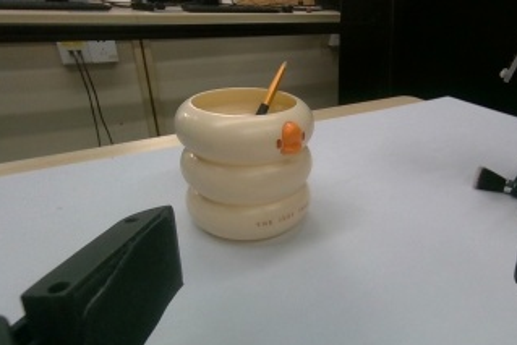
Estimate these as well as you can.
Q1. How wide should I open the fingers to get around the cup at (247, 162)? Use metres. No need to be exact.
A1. 0.10 metres.

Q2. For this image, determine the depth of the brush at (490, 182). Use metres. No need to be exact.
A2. 0.36 metres.

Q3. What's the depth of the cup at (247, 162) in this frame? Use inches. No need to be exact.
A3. 9 inches.

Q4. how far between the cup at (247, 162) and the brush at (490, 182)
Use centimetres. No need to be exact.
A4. 26 centimetres.

